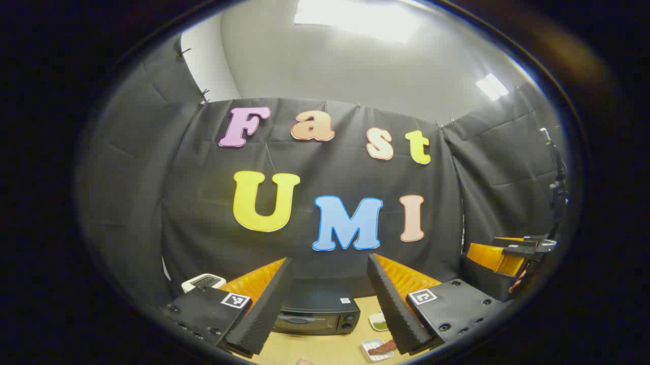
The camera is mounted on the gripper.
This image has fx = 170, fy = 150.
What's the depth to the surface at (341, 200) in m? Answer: 0.815 m
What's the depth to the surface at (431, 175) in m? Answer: 0.896 m
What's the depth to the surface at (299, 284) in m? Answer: 0.552 m
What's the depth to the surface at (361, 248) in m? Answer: 0.765 m
